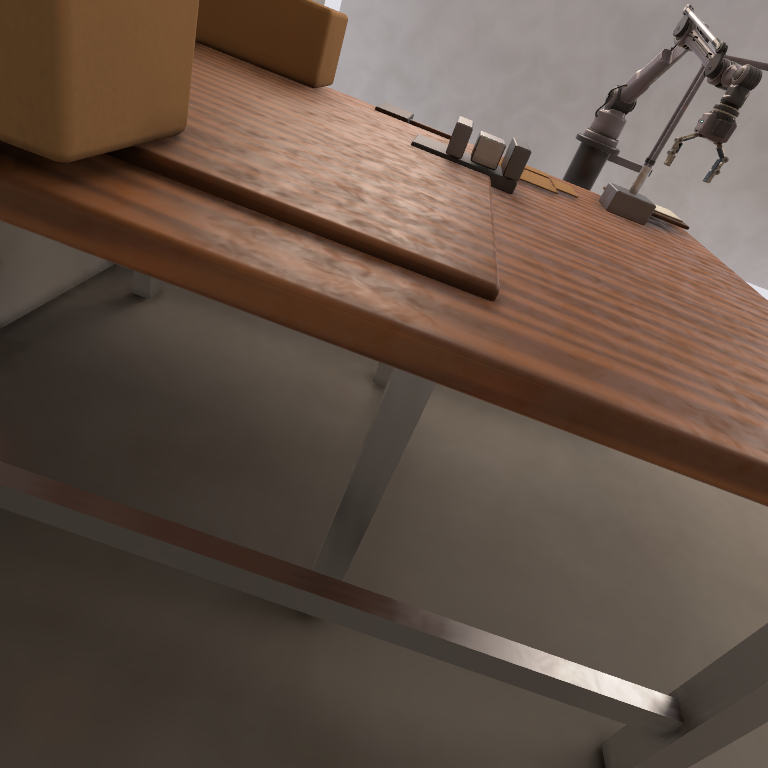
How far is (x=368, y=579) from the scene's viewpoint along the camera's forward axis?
3.871 feet

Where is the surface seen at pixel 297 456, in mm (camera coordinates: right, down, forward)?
(-237, 199, 1415)

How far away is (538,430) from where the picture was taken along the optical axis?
191.4 cm

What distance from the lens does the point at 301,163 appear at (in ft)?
2.509

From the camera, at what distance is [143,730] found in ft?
2.714

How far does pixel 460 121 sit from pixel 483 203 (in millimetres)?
330

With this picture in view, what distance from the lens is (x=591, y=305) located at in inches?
29.05

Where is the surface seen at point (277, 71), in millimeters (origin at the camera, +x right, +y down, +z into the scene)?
(-280, -823, 1360)

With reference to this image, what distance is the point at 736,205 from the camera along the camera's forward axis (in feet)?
17.506

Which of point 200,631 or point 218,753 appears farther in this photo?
point 200,631

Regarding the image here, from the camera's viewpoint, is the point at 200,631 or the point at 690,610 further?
the point at 690,610

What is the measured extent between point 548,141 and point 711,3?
164.9cm

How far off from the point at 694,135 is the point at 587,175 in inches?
23.60

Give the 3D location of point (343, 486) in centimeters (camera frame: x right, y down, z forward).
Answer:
(-10.8, 27.4, 138.2)

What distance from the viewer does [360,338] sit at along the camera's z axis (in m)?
0.509

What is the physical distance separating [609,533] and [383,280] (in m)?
1.349

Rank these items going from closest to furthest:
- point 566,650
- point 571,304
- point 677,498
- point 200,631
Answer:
point 571,304 < point 200,631 < point 566,650 < point 677,498

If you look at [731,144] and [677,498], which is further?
[731,144]

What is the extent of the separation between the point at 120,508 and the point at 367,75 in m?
5.511

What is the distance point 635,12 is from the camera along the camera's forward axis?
4.645 metres

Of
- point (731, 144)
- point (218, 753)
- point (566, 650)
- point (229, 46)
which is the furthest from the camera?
point (731, 144)

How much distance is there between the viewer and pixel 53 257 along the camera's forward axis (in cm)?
154.6

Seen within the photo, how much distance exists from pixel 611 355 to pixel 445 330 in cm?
22.7
